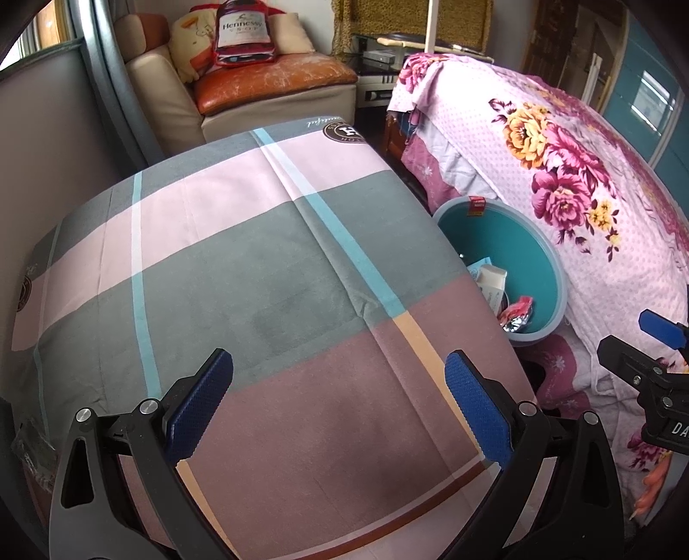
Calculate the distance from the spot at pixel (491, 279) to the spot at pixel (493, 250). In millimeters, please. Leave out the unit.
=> 95
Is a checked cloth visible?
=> yep
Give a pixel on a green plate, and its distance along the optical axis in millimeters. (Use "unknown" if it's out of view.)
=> unknown
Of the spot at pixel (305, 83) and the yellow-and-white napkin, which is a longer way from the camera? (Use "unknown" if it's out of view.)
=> unknown
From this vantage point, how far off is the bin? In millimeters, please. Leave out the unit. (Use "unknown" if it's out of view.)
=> 365
